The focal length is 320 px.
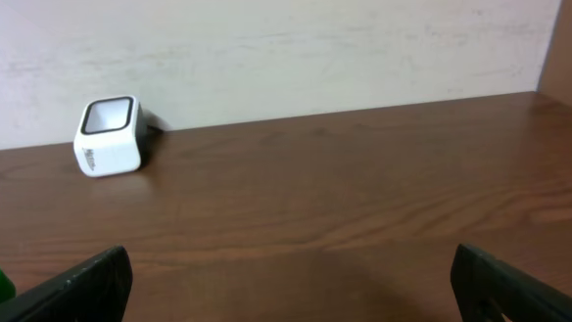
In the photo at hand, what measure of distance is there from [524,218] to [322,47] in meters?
0.379

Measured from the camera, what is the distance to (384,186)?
38.8 cm

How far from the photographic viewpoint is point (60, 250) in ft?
1.165

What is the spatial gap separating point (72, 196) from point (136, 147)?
0.110m

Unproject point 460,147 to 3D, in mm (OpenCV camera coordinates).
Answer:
(247, -19, 444)

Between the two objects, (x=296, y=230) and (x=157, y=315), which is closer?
(x=157, y=315)

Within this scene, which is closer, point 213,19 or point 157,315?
point 157,315

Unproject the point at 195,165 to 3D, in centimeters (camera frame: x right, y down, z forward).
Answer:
(-13.7, 0.7, 48.1)

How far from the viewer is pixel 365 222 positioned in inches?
13.28

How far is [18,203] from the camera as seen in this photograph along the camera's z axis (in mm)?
446

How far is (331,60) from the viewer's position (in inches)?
21.60

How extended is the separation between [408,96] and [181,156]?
419 mm

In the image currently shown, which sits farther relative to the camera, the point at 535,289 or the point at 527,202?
the point at 527,202

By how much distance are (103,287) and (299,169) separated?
14.44 inches

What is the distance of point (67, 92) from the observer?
0.554m

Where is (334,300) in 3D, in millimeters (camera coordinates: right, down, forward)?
(40, 116, 262)

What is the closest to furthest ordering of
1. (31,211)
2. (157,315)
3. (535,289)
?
1. (535,289)
2. (157,315)
3. (31,211)

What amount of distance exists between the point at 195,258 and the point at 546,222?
349mm

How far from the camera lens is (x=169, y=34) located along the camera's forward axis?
0.516 metres

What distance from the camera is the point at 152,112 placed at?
1.905ft

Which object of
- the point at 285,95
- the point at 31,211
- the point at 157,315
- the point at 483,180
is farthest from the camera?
the point at 285,95

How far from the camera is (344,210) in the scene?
1.170ft

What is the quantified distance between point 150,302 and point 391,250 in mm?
225
